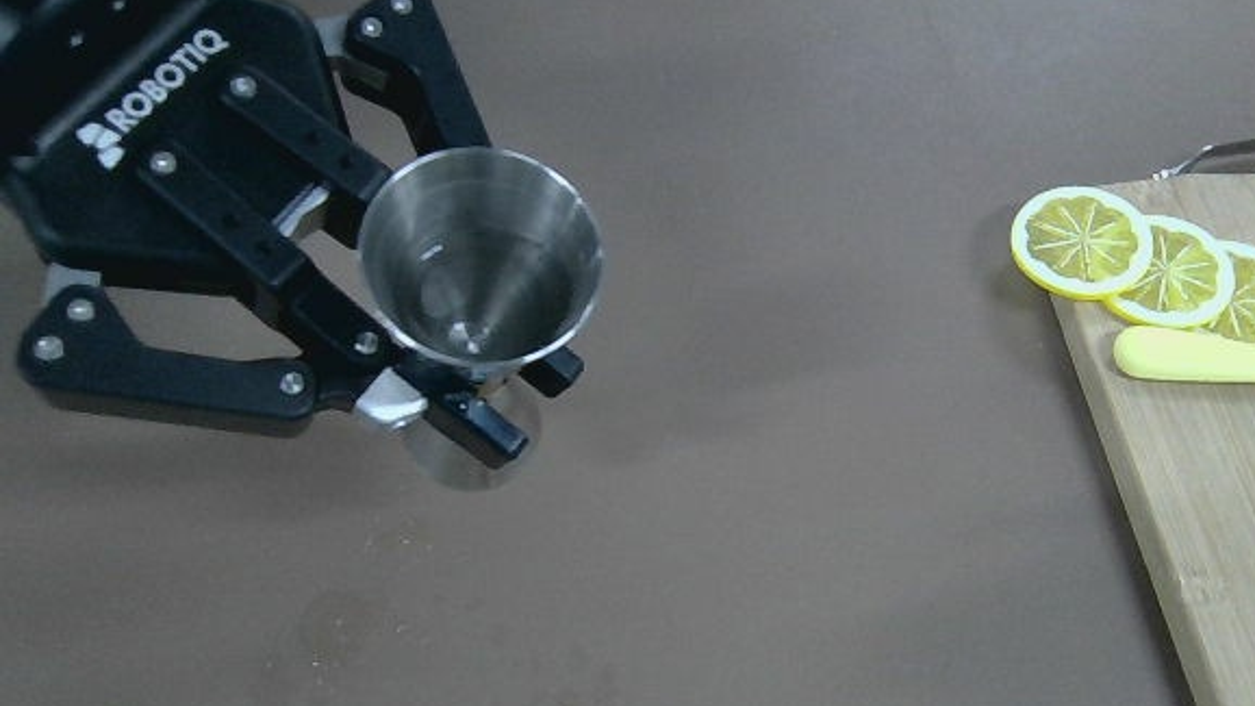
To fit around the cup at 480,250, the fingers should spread forty-eight millimetres.
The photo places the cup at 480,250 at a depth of two hundred twenty-nine millimetres.
